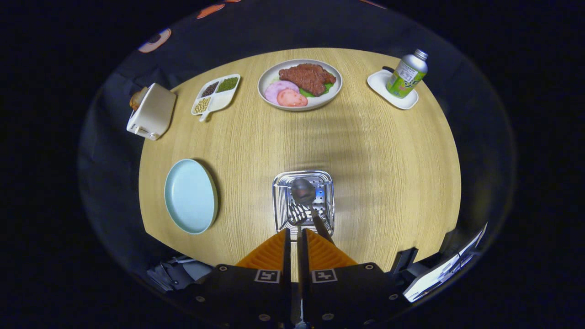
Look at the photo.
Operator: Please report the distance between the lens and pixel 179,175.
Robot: Around 32.4 cm.
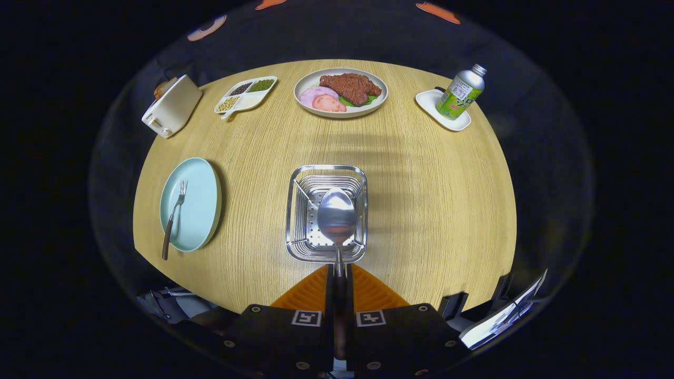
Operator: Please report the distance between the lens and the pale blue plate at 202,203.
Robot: Around 26.6 cm.
